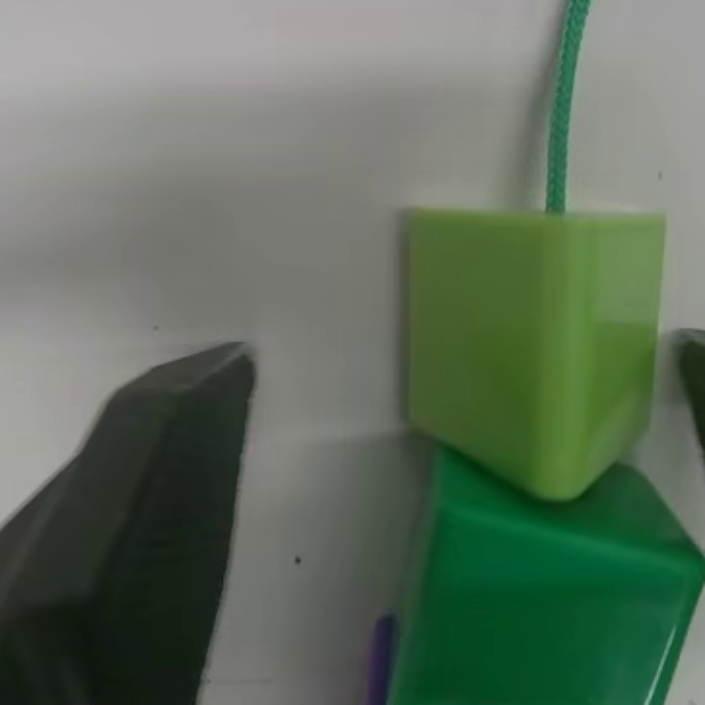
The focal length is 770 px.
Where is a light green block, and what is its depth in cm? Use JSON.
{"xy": [531, 303], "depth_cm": 8.0}
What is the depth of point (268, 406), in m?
0.110
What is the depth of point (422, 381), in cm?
9.7
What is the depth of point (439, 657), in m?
0.084
